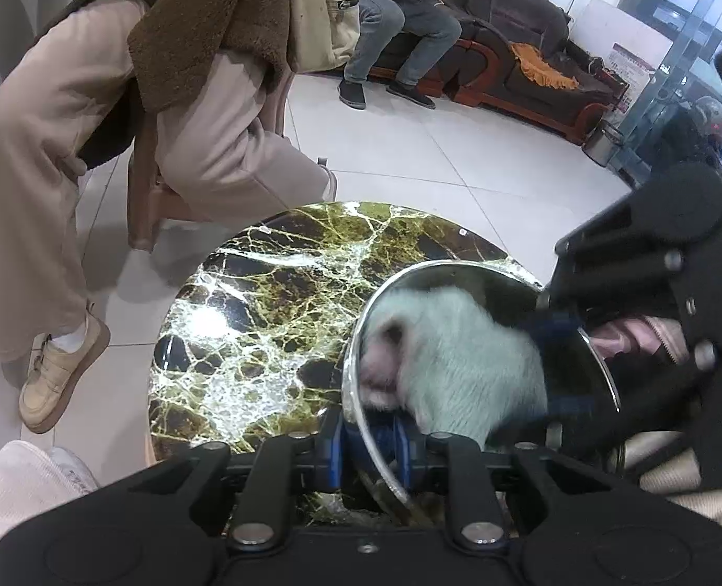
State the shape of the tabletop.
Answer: The tabletop is round.
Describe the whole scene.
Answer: A black gripper is at a shiny metal container holding a pale mint-green fabric item, on a dark marble-patterned table. People are seated nearby on a light tiled floor, with only their lower bodies clearly in view. A dark sofa with reddish wooden trim and an orange cloth on it is in the background.
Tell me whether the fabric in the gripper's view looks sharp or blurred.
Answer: The pale green fabric looks somewhat blurred, as if from motion.
What depth would a depth sensor at the camera report for the dark sofa located at (542, 78)? Answer in a sentence.
Answer: The estimated depth of the dark sofa located at (542, 78) from the camera is 166.3 centimetres.
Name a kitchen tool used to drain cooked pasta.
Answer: A colander.
What depth does the camera see the round marble table located at (254, 309) at? Answer in a sentence.
Answer: From the viewpoint of this photo, the round marble table located at (254, 309) is 20.3 centimetres away.
Tell me the distance from the camera to the surface at (678, 309). Answer in a sentence.
Answer: The distance from the camera to the surface at (678, 309) is 10.1 centimetres.
